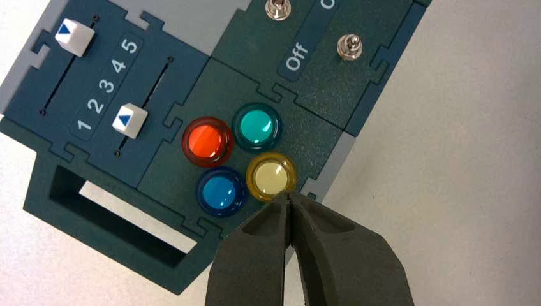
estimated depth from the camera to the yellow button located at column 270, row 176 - 7in
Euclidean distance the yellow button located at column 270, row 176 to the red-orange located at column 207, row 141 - 2in
